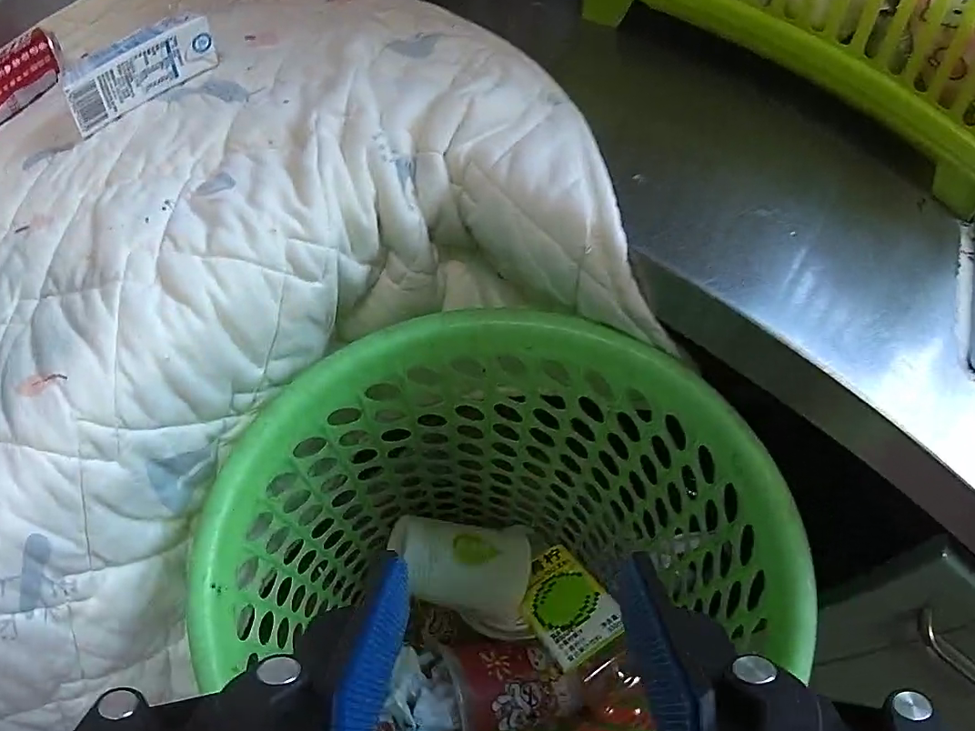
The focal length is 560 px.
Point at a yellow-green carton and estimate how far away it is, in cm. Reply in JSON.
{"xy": [569, 607], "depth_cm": 34.0}
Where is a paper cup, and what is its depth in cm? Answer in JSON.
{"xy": [461, 555], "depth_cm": 35.9}
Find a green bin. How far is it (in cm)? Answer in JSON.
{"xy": [237, 462], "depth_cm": 22.9}
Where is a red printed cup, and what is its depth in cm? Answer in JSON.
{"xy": [506, 694], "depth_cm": 32.6}
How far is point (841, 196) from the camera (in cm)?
26.2
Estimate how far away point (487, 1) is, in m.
0.37
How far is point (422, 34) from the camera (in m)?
0.30
